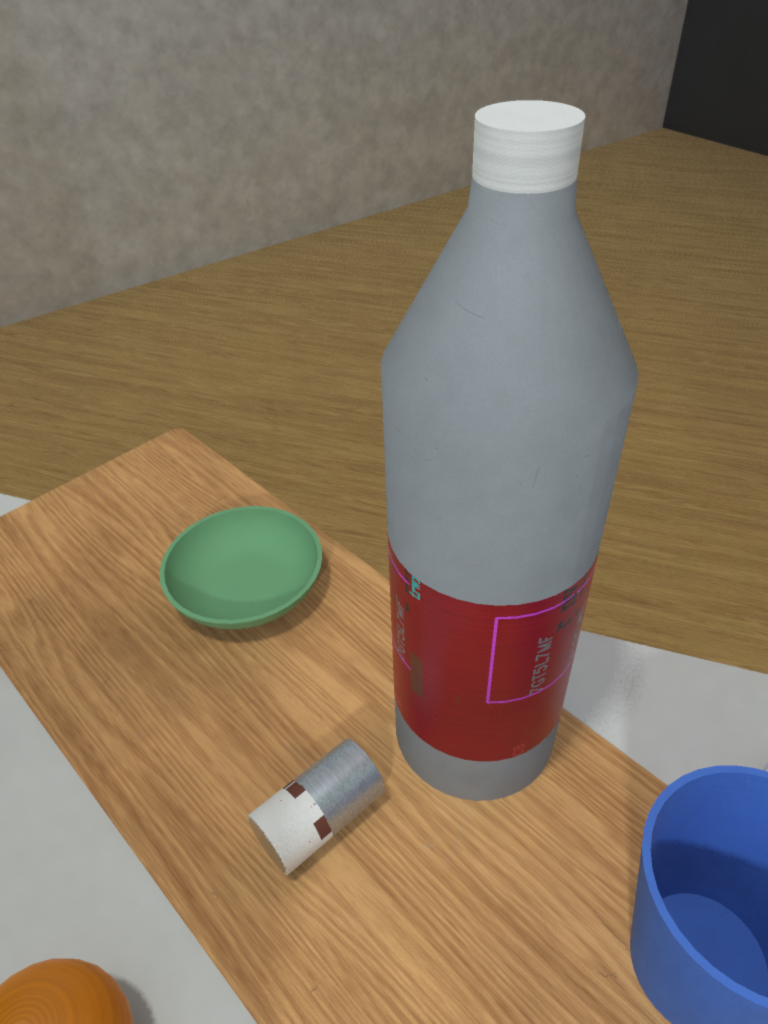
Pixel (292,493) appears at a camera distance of 1703 mm.
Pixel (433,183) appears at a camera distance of 3011 mm.
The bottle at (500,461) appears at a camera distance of 232 mm.
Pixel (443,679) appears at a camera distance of 319 mm.
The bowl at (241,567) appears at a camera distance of 505 mm.
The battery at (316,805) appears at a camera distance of 351 mm.
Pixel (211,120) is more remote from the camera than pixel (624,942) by 2040 mm.
